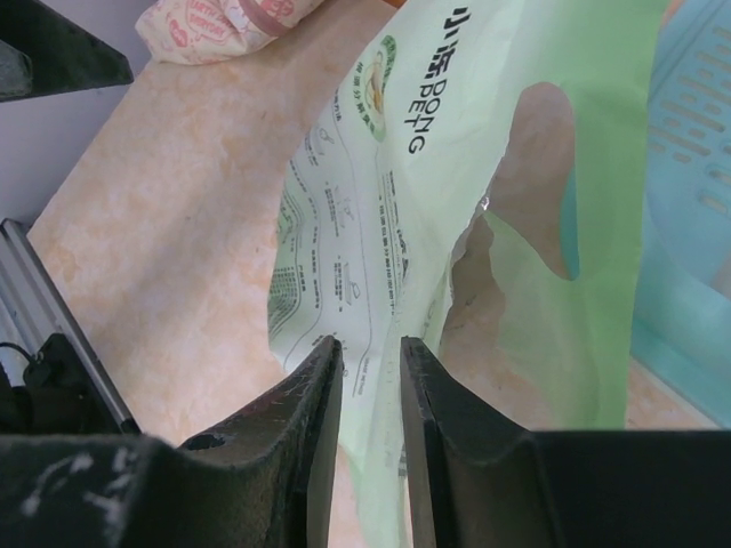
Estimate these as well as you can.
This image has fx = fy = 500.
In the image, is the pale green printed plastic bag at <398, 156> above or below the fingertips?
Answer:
above
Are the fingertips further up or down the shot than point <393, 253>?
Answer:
down
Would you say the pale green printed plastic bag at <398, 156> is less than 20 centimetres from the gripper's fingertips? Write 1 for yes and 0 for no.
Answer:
1
